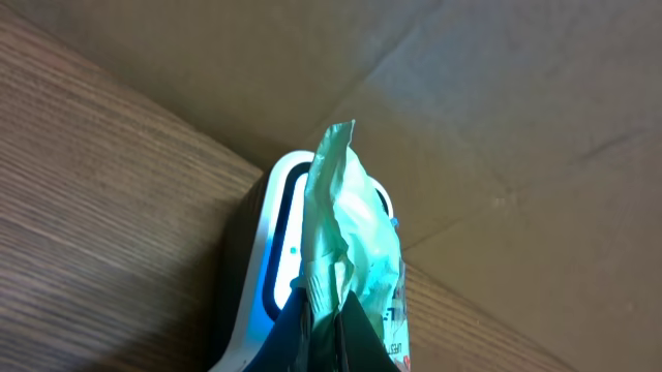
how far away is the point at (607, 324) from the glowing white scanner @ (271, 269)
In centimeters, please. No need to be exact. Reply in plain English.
A straight line from the glowing white scanner @ (271, 269) to the point at (607, 324) would be 37 cm long.
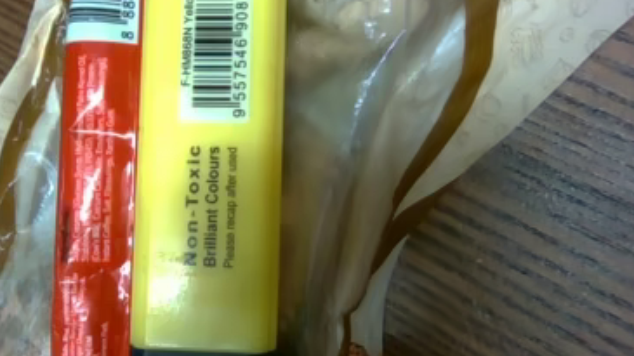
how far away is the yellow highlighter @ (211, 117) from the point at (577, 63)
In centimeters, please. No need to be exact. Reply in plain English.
A straight line from the point at (577, 63) to the yellow highlighter @ (211, 117) would be 7 cm long.
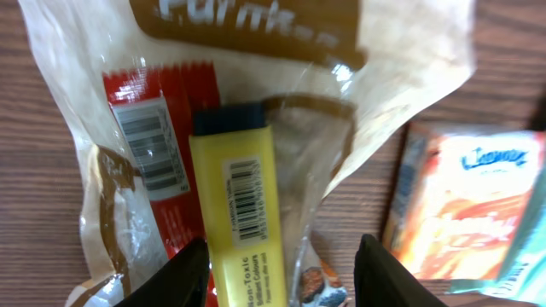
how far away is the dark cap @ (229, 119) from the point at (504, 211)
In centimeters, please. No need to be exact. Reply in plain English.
A straight line from the point at (504, 211) to the dark cap @ (229, 119) would be 13 cm long.
